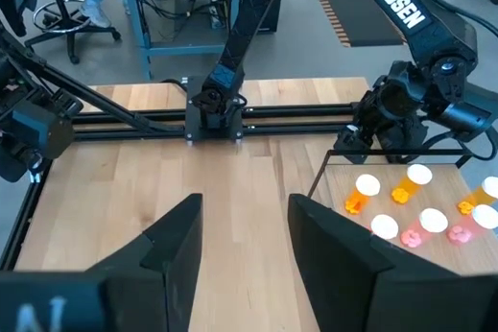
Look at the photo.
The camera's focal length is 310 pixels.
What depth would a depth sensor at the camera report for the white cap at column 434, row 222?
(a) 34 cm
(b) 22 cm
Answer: a
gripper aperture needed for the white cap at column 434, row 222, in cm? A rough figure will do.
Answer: 3 cm
